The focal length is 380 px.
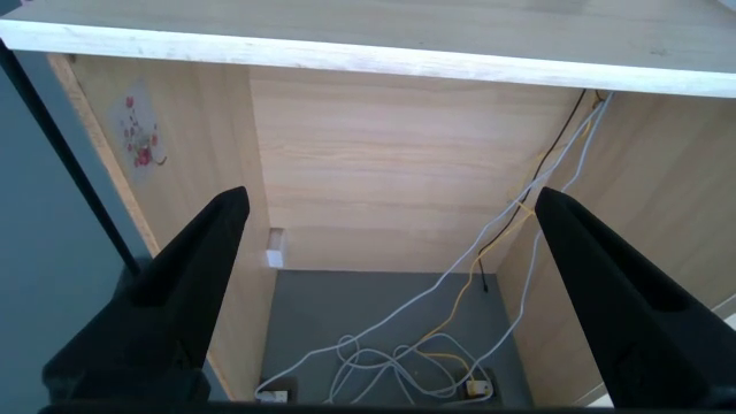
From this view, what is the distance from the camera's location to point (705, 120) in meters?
0.596

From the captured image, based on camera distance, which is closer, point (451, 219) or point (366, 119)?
point (366, 119)

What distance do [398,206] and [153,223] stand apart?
2.306 ft

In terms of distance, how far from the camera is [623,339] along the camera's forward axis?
90mm

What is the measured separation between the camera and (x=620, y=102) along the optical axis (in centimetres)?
75.0

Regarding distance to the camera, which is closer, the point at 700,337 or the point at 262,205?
the point at 700,337

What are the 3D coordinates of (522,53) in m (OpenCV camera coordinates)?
(0.099, -0.107, 0.252)

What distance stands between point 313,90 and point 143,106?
17.79 inches

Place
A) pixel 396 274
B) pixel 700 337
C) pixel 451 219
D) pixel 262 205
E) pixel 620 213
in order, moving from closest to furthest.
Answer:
pixel 700 337 < pixel 620 213 < pixel 262 205 < pixel 451 219 < pixel 396 274

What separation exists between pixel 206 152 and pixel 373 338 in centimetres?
74.6

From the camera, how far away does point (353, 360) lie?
41.34 inches

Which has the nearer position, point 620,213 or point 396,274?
point 620,213

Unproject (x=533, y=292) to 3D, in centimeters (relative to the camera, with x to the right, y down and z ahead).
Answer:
(43.7, 20.3, 104.1)

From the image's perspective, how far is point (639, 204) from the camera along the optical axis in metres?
0.709

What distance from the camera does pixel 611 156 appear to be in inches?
30.41

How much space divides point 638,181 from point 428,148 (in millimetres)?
413

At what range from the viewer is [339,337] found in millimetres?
1083

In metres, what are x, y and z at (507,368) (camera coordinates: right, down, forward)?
(0.381, 0.420, 1.075)

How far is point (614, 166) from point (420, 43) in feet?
2.254

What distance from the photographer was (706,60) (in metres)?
0.272

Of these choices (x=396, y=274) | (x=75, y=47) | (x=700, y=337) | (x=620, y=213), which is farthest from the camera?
(x=396, y=274)

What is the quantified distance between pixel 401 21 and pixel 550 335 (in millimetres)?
917

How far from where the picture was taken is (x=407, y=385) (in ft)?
3.355
